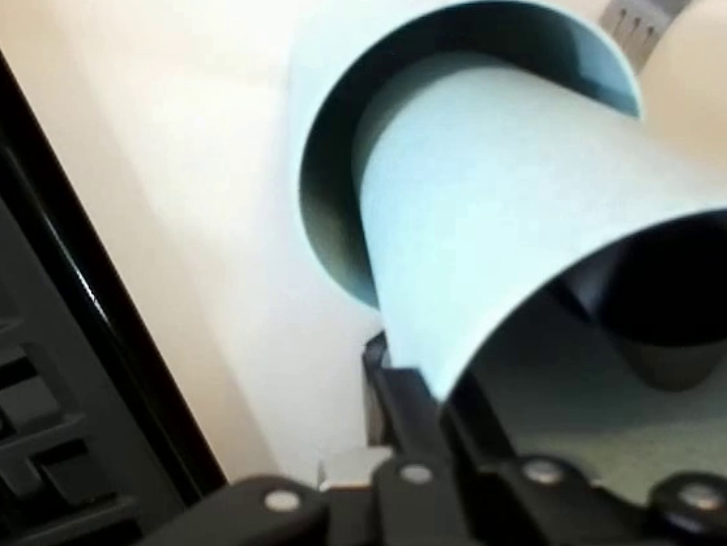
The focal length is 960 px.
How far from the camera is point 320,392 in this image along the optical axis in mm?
435

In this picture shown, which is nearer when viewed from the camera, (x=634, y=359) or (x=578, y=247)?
(x=578, y=247)

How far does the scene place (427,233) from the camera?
19.2 cm

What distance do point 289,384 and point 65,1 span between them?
19.0 centimetres

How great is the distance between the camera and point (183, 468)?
1.383 feet

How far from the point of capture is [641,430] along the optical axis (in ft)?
0.714

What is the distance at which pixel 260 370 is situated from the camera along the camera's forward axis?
0.421 m

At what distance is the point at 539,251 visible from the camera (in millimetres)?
159

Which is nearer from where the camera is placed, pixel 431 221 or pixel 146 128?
pixel 431 221

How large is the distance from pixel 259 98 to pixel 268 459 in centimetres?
17.9

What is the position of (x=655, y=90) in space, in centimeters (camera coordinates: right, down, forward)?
(11.1, -7.0, 38.9)

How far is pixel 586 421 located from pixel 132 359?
23.0cm

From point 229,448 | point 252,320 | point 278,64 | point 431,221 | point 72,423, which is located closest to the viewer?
point 431,221

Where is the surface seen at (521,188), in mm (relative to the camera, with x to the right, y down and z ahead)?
(28, -15, 178)

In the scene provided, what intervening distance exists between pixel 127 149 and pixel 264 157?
0.052 metres

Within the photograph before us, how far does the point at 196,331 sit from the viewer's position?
40.4 centimetres

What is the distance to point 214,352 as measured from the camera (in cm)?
41.2

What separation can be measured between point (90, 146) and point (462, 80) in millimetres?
161

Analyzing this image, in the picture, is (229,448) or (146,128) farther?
(229,448)

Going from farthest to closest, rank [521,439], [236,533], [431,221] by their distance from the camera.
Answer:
[521,439]
[431,221]
[236,533]

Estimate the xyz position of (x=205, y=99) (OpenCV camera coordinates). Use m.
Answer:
(-0.059, -0.064, 0.353)

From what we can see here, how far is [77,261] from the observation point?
0.375 m

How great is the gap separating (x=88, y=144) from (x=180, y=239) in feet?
0.177
